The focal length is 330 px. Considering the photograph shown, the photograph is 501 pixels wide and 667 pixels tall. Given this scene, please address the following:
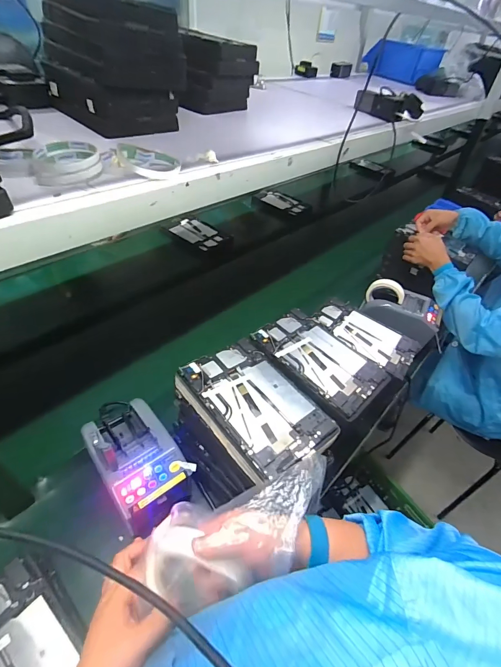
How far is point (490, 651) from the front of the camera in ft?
0.545

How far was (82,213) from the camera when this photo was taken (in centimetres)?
42.8

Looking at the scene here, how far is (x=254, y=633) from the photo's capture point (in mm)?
232

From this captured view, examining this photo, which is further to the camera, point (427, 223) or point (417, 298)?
point (427, 223)

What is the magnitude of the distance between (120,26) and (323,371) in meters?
0.639

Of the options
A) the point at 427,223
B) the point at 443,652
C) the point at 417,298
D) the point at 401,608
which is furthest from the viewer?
the point at 427,223

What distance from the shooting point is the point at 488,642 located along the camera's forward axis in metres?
0.171

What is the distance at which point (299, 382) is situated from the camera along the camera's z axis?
0.583 metres

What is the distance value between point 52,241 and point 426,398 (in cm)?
119.7

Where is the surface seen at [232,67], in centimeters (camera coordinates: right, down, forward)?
(-3.9, -59.9, 74.6)

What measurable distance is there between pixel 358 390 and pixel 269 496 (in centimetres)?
33.7

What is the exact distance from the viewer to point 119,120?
0.593m

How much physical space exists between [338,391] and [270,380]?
12.2cm

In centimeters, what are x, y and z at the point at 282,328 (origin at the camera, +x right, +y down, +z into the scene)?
(6.8, -1.1, 68.2)

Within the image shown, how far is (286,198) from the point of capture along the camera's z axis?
59.37 inches

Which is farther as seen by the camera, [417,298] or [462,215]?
[462,215]

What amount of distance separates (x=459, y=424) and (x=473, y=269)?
2.287 ft

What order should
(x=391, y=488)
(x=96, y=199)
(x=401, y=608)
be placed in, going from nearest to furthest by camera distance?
(x=401, y=608)
(x=96, y=199)
(x=391, y=488)

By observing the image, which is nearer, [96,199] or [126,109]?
[96,199]

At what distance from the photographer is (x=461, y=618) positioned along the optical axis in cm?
18.4

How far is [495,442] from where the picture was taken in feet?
3.556

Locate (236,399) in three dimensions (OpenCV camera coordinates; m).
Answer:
(-0.022, 0.106, 0.536)

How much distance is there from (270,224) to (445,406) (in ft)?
3.514
